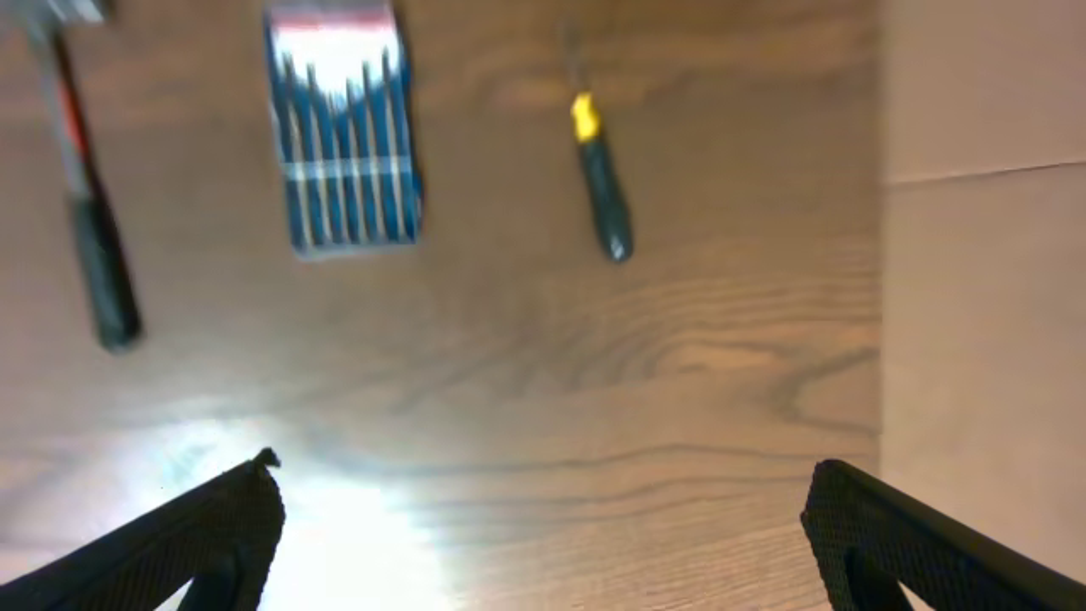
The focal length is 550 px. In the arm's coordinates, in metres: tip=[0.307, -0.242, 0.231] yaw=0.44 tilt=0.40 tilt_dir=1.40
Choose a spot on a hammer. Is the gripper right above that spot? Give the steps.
Hammer: at (85, 223)
Going straight down, the gripper lands at: (445, 318)
Error right in the picture ≈ -0.185 m
Error up in the picture ≈ 0.055 m
Picture right, in the arm's axes = (cos(yaw), sin(yaw)) = (cos(0.44), sin(0.44)) = (0.905, 0.426)
Picture up, in the arm's axes = (-sin(yaw), cos(yaw)) = (-0.426, 0.905)
Move = error right * picture right + error up * picture up = -0.185 * (0.905, 0.426) + 0.055 * (-0.426, 0.905) = (-0.191, -0.029) m
Target = tip + move = (0.307, -0.242) + (-0.191, -0.029) = (0.116, -0.271) m
Length of the move = sqrt((-0.191)^2 + (-0.029)^2) = 0.193 m
Lined up (within 0.02 m)? 0.193 >= 0.02, so no
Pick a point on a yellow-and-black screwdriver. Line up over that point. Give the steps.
Yellow-and-black screwdriver: at (598, 177)
Going straight down, the gripper lands at: (445, 318)
Error right in the picture ≈ 0.090 m
Error up in the picture ≈ 0.085 m
Picture right, in the arm's axes = (cos(yaw), sin(yaw)) = (cos(0.44), sin(0.44)) = (0.905, 0.426)
Picture up, in the arm's axes = (-sin(yaw), cos(yaw)) = (-0.426, 0.905)
Move = error right * picture right + error up * picture up = 0.090 * (0.905, 0.426) + 0.085 * (-0.426, 0.905) = (0.045, 0.115) m
Target = tip + move = (0.307, -0.242) + (0.045, 0.115) = (0.352, -0.127) m
Length of the move = sqrt(0.045^2 + 0.115^2) = 0.123 m
Lined up already (within 0.02 m)? 0.123 >= 0.02, so no
